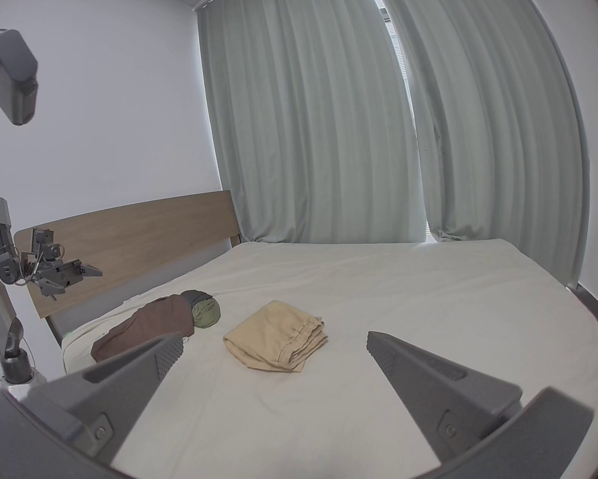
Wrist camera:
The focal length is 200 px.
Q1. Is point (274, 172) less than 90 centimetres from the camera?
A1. no

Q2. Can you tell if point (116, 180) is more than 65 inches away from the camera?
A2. no

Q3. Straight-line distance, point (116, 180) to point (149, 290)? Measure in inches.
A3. 26.0 inches

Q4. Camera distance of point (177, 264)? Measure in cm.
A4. 114.2 centimetres

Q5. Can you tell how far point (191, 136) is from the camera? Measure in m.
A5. 1.312 metres

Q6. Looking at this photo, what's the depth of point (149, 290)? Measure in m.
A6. 0.883 metres

